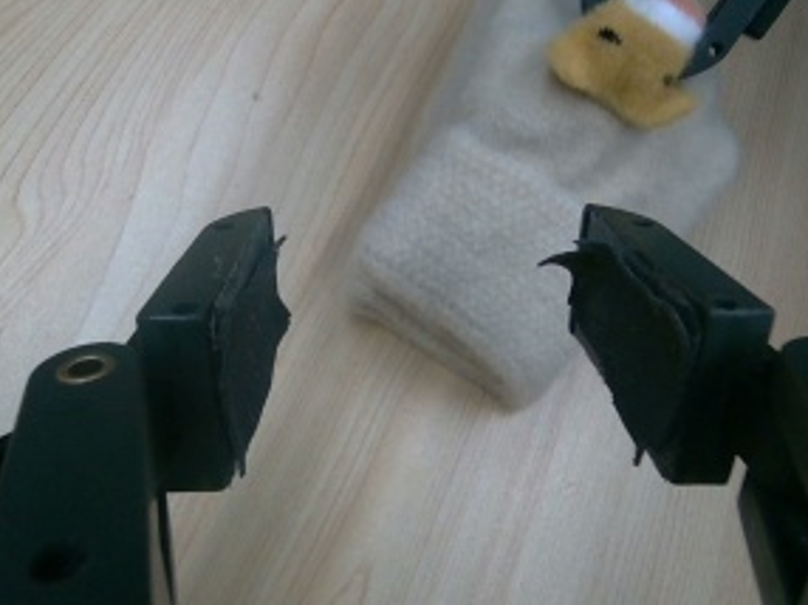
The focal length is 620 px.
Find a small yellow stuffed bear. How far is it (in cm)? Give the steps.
Location: (622, 52)
Endpoints: (552, 45), (687, 61)
Size in the image = sqrt((687 - 552)**2 + (61 - 45)**2) = 136 px
True size ~ 3.4 cm
Distance = focal length * true size / size in the image = 620 * 3.4 / 136 = 15.5 cm
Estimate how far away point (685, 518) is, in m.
0.200
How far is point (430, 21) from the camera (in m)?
0.271
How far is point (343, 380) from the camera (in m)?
0.202
